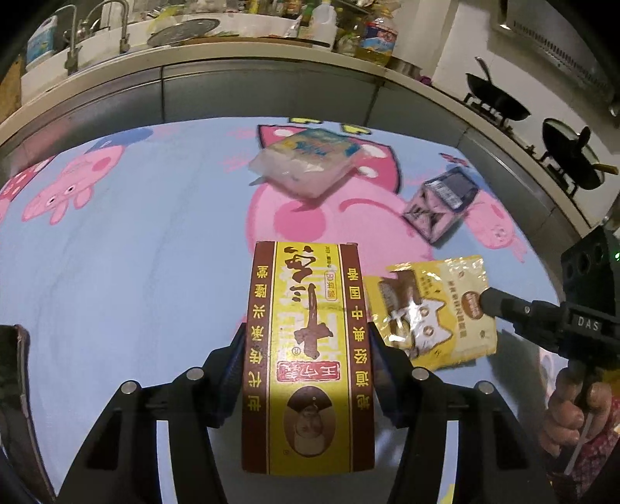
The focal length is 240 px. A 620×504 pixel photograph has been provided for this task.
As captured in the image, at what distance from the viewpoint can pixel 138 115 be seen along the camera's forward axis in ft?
1.154

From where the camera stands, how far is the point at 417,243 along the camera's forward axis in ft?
0.686

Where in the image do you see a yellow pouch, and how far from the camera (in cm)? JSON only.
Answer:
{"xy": [446, 310], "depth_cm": 14.6}

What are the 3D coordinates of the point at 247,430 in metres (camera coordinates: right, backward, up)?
(-0.025, -0.082, -0.070)

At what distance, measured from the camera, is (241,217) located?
185 millimetres

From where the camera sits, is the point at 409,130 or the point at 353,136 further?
the point at 409,130

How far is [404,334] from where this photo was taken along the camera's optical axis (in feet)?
0.460

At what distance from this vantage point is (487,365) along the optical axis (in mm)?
151

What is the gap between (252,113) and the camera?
54.8 centimetres

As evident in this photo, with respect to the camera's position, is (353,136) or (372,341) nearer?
(372,341)

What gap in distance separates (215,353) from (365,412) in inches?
2.73

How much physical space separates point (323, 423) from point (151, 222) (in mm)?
188

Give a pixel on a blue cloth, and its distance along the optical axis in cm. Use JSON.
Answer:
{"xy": [136, 252], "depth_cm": 14.6}

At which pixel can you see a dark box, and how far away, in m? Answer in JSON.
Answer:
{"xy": [442, 202], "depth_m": 0.180}

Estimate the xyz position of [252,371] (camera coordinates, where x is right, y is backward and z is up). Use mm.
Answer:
(-23, -94, -45)

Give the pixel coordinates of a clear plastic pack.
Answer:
[306, 163]

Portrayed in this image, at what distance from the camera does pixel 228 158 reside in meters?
0.233

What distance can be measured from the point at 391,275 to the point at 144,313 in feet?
0.564

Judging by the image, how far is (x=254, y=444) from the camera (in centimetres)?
7.9

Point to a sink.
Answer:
(97,43)

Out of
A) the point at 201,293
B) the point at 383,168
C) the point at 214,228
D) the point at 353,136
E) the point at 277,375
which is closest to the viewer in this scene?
the point at 277,375

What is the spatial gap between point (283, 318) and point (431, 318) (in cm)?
10.4
